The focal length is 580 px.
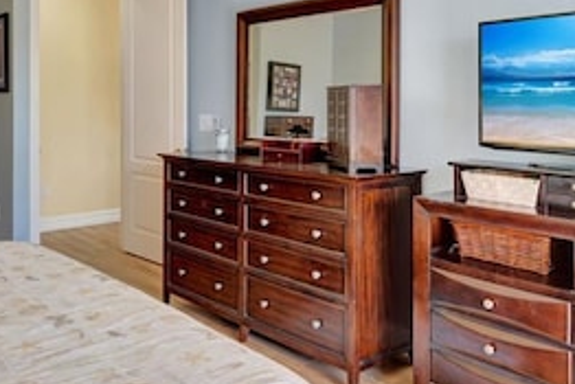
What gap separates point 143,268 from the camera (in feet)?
14.7

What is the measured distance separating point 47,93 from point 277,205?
3.51 metres

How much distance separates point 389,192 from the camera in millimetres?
2917

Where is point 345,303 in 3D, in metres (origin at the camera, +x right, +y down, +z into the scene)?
(0.22, 0.47, 2.82)

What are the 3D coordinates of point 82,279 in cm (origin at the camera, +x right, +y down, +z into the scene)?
(-67, 28, 186)

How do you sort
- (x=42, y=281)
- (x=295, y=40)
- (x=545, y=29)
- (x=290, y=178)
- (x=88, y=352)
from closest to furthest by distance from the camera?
(x=88, y=352) < (x=42, y=281) < (x=545, y=29) < (x=290, y=178) < (x=295, y=40)

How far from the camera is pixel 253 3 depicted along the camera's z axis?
367 centimetres

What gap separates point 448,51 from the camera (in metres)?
2.89

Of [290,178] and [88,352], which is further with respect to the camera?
[290,178]

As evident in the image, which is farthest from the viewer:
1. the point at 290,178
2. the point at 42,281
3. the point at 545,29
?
the point at 290,178

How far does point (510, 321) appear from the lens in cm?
245

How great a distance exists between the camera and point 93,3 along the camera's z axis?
5594 millimetres

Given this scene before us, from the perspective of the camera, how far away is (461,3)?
2809 millimetres

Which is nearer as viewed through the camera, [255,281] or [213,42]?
[255,281]

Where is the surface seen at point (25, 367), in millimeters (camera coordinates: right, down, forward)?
(-584, 386, 1276)

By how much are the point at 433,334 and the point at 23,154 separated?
293 centimetres

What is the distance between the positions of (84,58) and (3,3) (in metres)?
1.75

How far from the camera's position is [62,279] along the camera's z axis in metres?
1.85

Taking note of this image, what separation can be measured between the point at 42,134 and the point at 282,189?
348 cm

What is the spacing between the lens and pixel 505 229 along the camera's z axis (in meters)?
2.45

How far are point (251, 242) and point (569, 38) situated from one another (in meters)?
1.68

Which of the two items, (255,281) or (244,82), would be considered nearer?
(255,281)

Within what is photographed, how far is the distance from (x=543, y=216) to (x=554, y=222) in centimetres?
5
